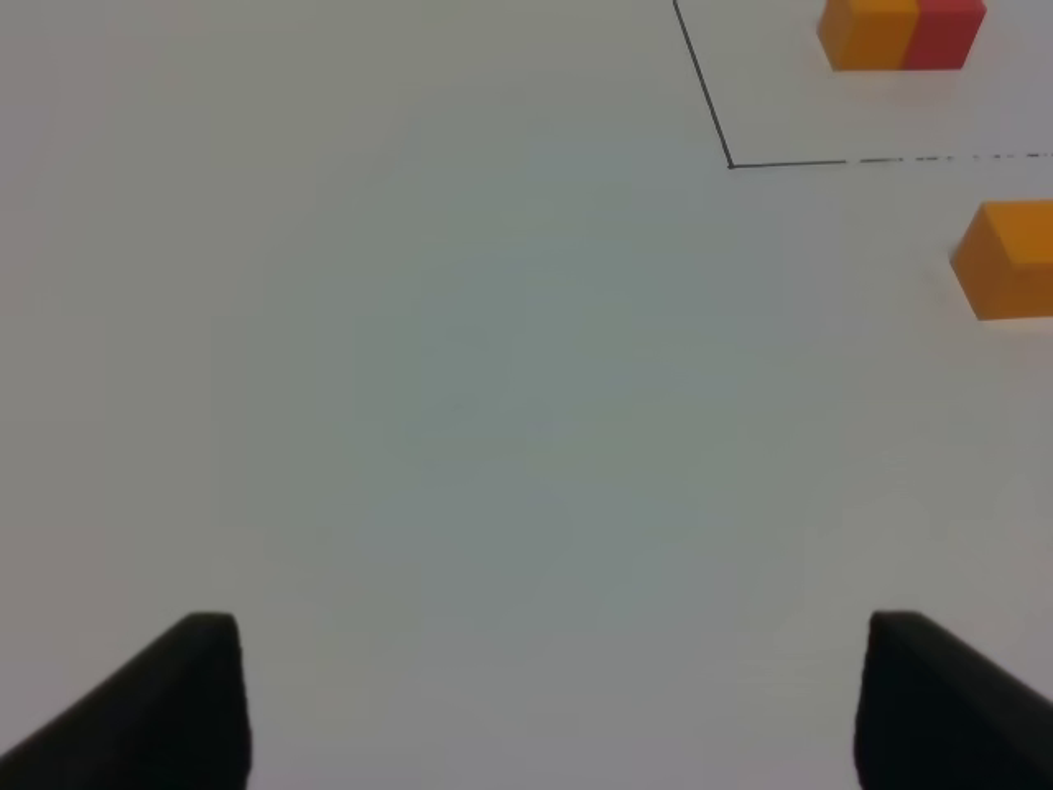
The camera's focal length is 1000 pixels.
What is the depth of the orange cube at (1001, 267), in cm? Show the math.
True size ≈ 5.2 cm
Edge pixels: (1001, 201), (1001, 318)
Apparent size = 318 - 201 = 117 px
Depth = focal length * true size / apparent size = 1000 * 5.2 / 117 = 44.4 cm
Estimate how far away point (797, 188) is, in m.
0.509
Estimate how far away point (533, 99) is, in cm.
54.9
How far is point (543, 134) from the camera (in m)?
0.530
